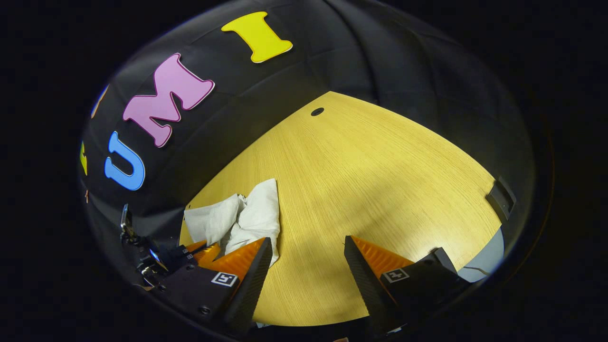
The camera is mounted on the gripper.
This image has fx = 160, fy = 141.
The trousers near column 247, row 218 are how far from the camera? In camera coordinates, the trousers near column 247, row 218 have a depth of 35.2 centimetres.
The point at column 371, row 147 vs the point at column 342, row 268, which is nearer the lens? The point at column 371, row 147 and the point at column 342, row 268 differ in depth, and the closer of them is the point at column 342, row 268.
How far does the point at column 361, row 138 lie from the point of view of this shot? Judging by eye, the point at column 361, row 138 is 34.6 centimetres from the camera.
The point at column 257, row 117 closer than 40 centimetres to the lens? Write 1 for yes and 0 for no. 0
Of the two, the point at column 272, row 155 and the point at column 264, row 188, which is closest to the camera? For the point at column 272, row 155 versus the point at column 264, row 188, closer to the camera is the point at column 264, row 188.
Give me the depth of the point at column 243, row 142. Along the camera's viewing axis, the point at column 243, row 142 is 67.5 centimetres out.
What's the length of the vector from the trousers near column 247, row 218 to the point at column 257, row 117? Measured point to point, the trousers near column 247, row 218 and the point at column 257, row 117 are 49.7 centimetres apart.
